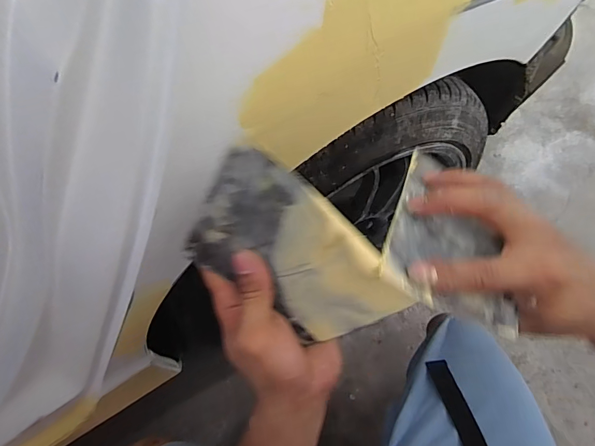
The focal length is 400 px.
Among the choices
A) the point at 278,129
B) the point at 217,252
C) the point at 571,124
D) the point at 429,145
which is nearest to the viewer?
the point at 217,252

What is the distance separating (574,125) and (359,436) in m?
1.019

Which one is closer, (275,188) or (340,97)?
(275,188)

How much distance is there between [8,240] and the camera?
43.9 centimetres

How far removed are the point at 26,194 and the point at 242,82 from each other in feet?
0.936

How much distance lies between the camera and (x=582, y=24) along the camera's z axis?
131.3 cm

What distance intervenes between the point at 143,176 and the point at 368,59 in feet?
0.636

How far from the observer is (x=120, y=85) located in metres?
0.261

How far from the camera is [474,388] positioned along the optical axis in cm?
61.1

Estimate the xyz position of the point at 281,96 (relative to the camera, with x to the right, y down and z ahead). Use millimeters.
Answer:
(-12, -92, 291)

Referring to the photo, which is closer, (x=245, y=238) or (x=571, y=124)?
(x=245, y=238)

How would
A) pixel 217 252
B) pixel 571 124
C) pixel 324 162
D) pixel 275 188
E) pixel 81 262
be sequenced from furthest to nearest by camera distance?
pixel 571 124, pixel 324 162, pixel 81 262, pixel 217 252, pixel 275 188

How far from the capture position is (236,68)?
0.839 ft

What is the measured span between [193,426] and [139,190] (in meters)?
0.821

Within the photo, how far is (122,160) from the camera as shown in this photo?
29.7cm

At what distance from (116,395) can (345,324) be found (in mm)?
507

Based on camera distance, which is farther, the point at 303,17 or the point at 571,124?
the point at 571,124

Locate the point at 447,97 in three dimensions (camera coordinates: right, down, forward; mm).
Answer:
(190, -160, 506)

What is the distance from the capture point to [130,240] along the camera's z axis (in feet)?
1.095

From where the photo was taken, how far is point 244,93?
0.887 feet

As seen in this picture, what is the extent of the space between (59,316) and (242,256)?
31.3 centimetres

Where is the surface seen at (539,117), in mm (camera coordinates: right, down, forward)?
(701, -307, 1159)

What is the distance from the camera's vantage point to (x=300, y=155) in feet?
1.168
